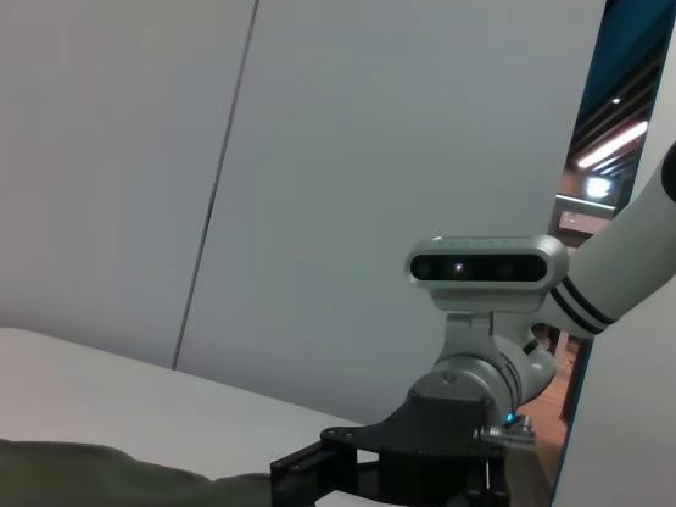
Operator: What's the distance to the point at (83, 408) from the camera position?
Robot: approx. 0.648 meters
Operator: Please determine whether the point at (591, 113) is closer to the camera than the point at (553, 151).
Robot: no
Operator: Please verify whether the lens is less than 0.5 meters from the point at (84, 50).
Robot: no
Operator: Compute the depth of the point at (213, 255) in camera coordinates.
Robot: approx. 0.869 meters
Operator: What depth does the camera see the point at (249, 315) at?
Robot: approx. 0.866 meters
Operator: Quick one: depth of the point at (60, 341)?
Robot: approx. 0.864 meters
